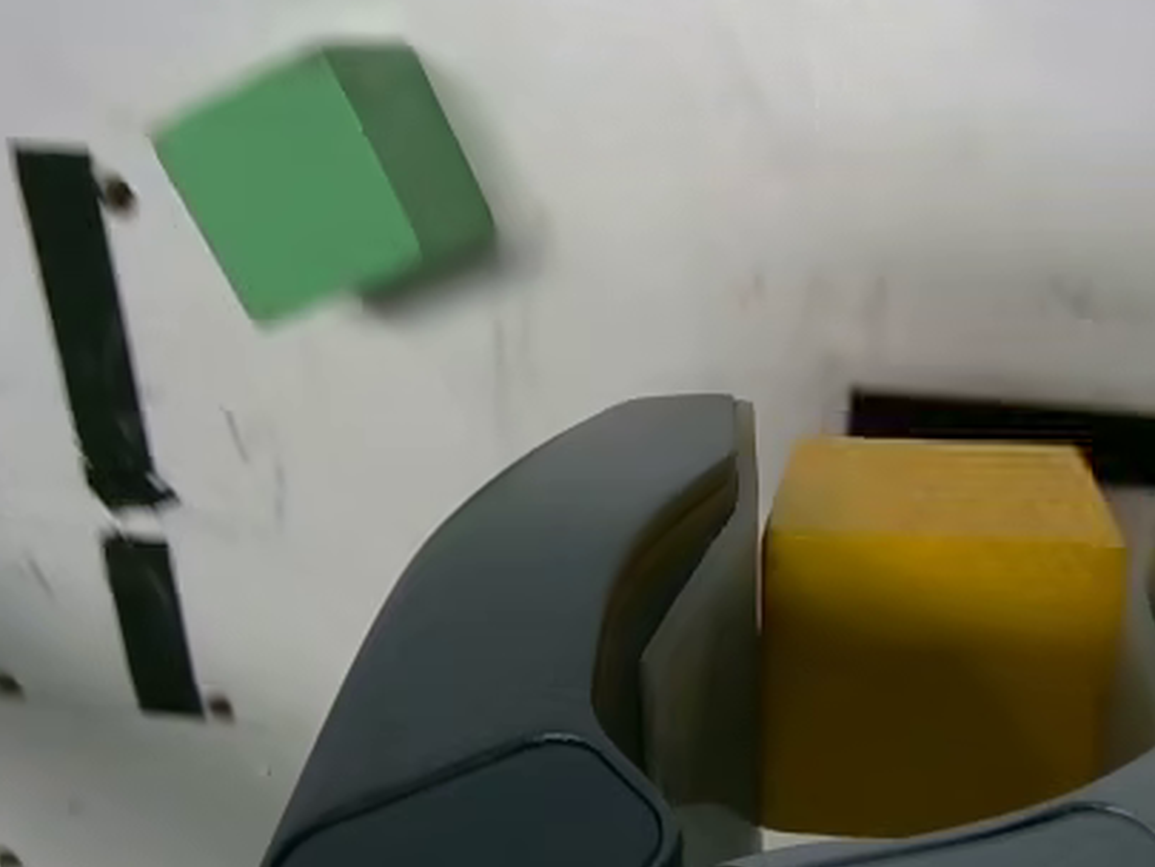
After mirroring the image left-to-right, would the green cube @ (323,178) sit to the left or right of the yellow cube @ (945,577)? Right
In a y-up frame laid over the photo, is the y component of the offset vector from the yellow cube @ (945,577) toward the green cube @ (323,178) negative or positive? Positive
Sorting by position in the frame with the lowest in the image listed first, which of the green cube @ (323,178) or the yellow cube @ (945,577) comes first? The yellow cube
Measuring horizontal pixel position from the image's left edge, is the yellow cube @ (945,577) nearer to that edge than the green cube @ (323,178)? No
